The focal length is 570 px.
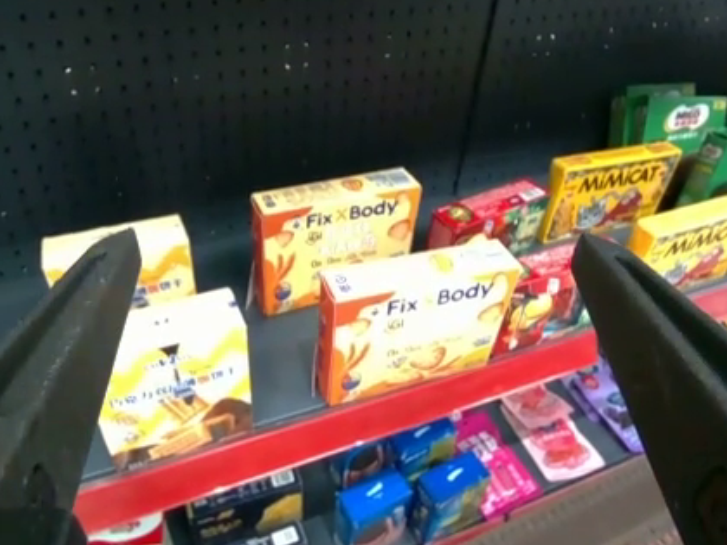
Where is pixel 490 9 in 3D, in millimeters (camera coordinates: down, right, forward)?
(-312, 149, 674)

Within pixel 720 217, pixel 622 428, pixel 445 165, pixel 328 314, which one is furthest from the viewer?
pixel 622 428

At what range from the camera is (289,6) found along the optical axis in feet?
1.86

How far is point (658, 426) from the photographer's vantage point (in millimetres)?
96

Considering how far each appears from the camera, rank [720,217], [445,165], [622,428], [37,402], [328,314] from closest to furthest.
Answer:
[37,402] < [328,314] < [720,217] < [445,165] < [622,428]

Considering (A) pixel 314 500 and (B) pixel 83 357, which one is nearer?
(B) pixel 83 357

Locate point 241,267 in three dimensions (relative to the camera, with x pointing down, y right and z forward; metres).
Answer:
(-0.007, -0.148, 0.670)

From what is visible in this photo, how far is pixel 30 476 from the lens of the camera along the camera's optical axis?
72 mm

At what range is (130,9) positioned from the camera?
1.660 ft

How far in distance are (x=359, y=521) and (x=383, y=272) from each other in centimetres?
45.8

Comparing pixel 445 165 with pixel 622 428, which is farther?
pixel 622 428

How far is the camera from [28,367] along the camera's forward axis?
3.14 inches

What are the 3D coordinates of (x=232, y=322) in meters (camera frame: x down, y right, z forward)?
(0.035, -0.093, 0.392)

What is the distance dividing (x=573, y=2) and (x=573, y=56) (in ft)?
0.24

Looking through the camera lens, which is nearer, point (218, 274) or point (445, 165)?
point (218, 274)

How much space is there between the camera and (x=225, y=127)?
0.62 m

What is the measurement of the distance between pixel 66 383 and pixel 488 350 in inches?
20.39

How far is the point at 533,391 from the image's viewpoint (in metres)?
1.24

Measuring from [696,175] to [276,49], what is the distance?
0.56m

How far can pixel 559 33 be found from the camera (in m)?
0.74

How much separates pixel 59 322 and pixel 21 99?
1.755 ft

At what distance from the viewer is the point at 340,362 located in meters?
0.48

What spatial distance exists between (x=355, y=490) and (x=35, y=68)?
2.137ft
